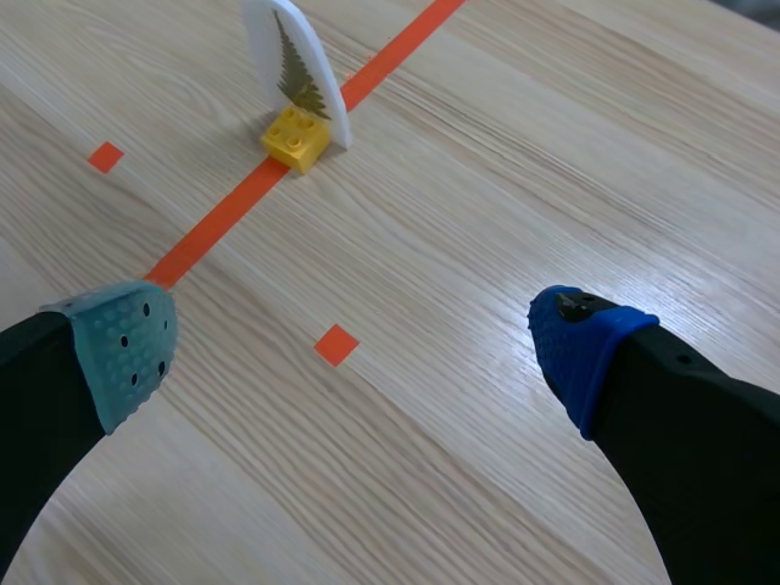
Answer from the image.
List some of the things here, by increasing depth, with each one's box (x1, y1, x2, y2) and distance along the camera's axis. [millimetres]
white board with tree: [244, 0, 351, 147]; 273 mm
yellow toy brick: [261, 106, 330, 173]; 307 mm

